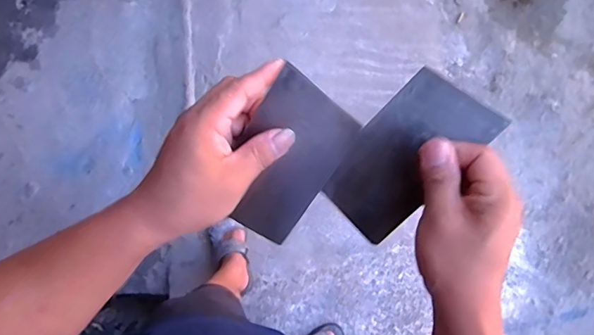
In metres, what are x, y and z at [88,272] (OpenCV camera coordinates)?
(-0.143, 0.071, 0.311)

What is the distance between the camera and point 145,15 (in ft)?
5.270

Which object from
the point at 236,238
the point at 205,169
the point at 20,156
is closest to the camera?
the point at 205,169

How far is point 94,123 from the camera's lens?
1538 millimetres

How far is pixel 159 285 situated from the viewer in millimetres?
1368

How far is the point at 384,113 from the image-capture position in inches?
13.67

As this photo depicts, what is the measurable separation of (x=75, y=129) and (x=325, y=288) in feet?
3.212

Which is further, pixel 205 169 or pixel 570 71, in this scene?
pixel 570 71

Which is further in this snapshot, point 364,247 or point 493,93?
point 493,93

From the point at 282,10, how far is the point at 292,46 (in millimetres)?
143

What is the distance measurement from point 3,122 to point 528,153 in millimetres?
1793

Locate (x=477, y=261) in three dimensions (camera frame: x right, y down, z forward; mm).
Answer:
(115, 60, 284)

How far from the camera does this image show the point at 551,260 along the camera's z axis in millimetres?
1466

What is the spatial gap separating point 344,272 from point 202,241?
44.5cm

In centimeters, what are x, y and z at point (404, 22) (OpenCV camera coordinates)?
(40.1, -54.1, 167.3)

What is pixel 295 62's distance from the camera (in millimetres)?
1531

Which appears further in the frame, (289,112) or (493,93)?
(493,93)

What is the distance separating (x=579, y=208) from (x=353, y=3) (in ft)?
3.496

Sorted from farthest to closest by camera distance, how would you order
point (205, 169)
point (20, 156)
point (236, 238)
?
point (20, 156), point (236, 238), point (205, 169)

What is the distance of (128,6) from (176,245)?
875mm

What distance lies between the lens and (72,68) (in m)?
1.551

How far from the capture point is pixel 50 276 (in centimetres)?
30.6

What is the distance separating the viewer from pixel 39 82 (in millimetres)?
1566
